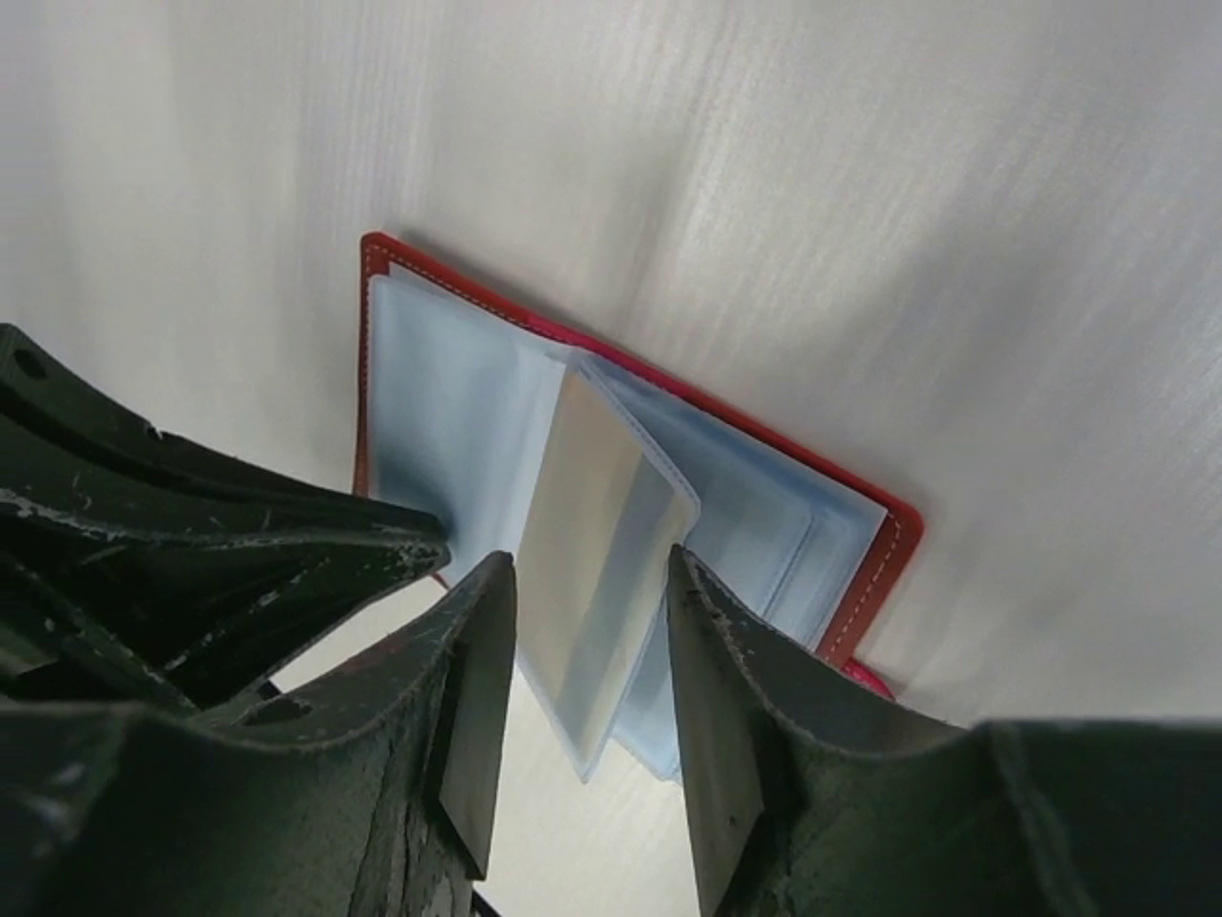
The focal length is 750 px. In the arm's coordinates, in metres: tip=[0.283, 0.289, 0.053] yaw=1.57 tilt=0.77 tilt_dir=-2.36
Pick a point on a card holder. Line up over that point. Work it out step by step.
Card holder: pixel (554, 449)
Spot straight below the gripper: (651, 526)
Gap right in the picture ≈ -0.034 m
Gap up in the picture ≈ 0.009 m
Picture right, in the arm's axes = (cos(yaw), sin(yaw)) = (cos(1.57), sin(1.57)) = (0.001, 1.000)
Picture up, in the arm's axes = (-sin(yaw), cos(yaw)) = (-1.000, 0.001)
Move = gap right × picture right + gap up × picture up = -0.034 × (0.001, 1.000) + 0.009 × (-1.000, 0.001) = (-0.009, -0.034) m
Goal = tip + move = (0.283, 0.289) + (-0.009, -0.034) = (0.274, 0.255) m
Distance to move = √((-0.009)² + (-0.034)²) = 0.035 m
Lined up already (within 0.02 m)? 0.035 ≥ 0.02, so no
